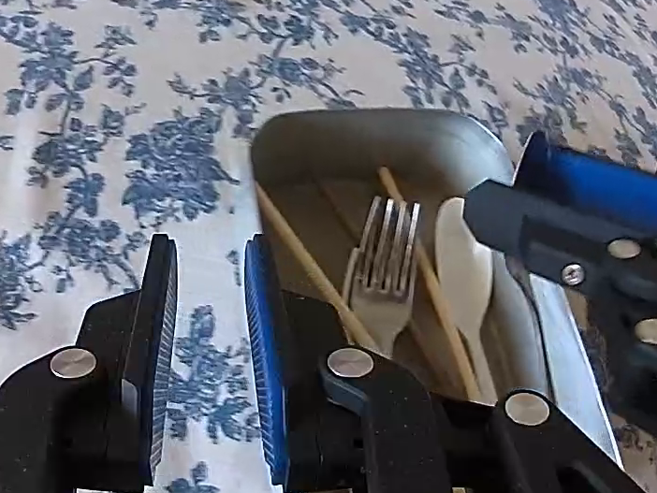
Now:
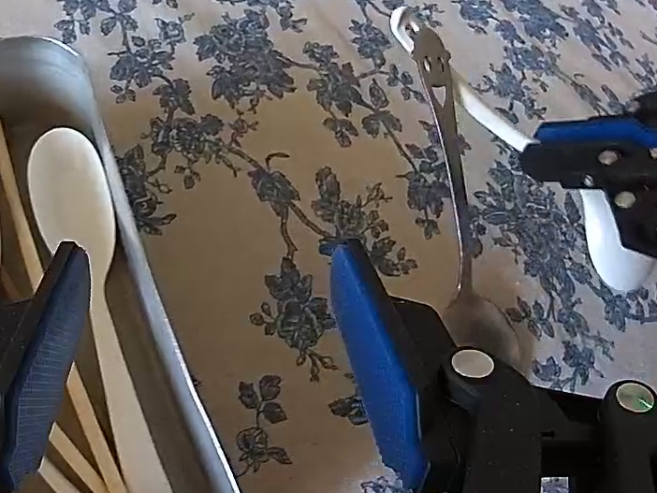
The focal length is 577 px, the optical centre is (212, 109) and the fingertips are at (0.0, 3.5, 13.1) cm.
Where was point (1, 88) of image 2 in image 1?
[406, 148]
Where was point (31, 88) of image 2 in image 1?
[429, 153]
